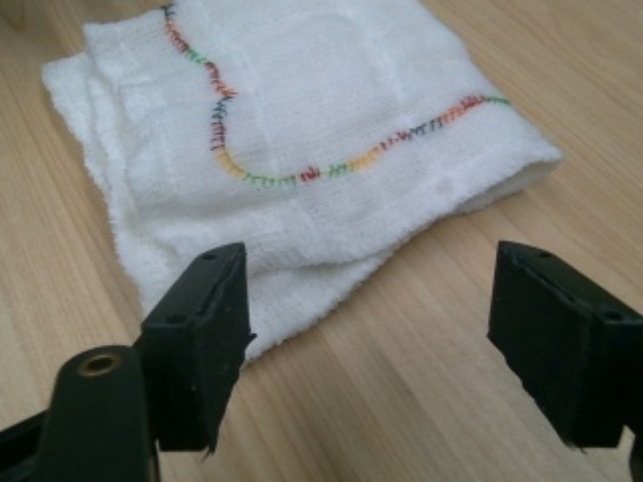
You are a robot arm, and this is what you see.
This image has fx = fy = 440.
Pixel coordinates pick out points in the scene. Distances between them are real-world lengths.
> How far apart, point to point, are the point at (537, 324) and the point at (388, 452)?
6.4 cm or so.
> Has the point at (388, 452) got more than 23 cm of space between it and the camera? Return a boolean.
false
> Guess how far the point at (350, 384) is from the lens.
Around 12.9 cm.
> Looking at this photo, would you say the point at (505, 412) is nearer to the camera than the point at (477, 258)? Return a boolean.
true
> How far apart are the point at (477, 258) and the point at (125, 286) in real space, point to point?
The distance is about 11.8 cm.
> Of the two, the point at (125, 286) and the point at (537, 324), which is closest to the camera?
The point at (537, 324) sits closer.
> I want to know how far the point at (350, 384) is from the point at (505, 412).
4.7 cm or so.
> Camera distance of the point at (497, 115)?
15.3 cm, roughly.
